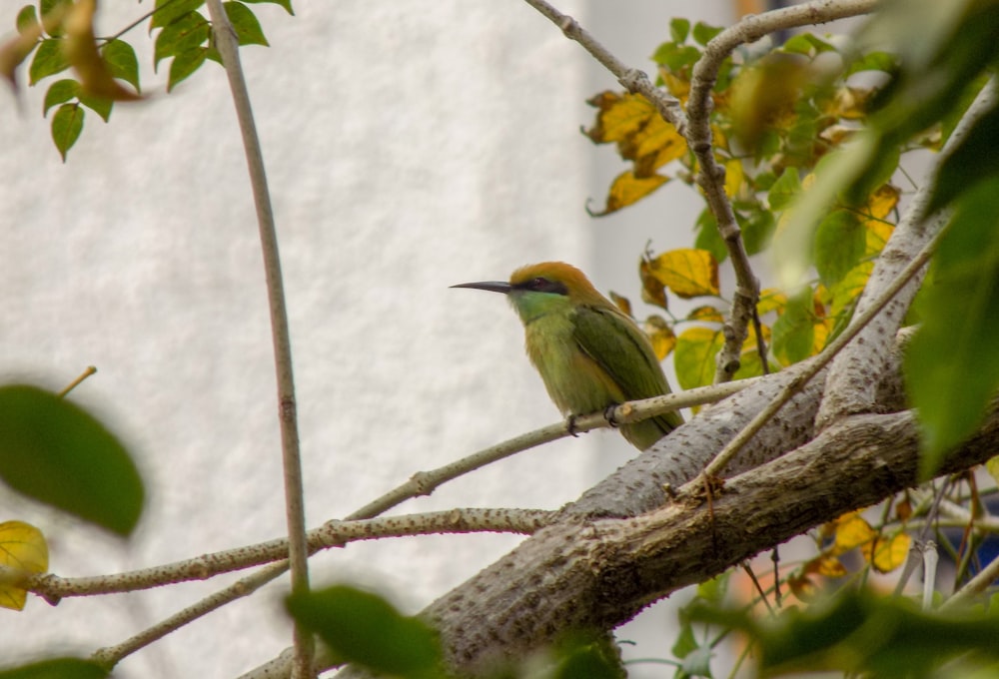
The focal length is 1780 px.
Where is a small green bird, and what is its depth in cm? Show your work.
Location: (585, 345)
Edges: (515, 272), (665, 433)
Span in the image = √((665 - 515)² + (433 - 272)²) = 220 px
Real span ≈ 10.0 cm
Distance from the camera = focal length · real span / span in the image = 1780 · 10.0 / 220 = 80.9 cm
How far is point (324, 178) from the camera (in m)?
0.945
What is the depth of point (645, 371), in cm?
80.1
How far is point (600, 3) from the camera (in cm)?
92.7
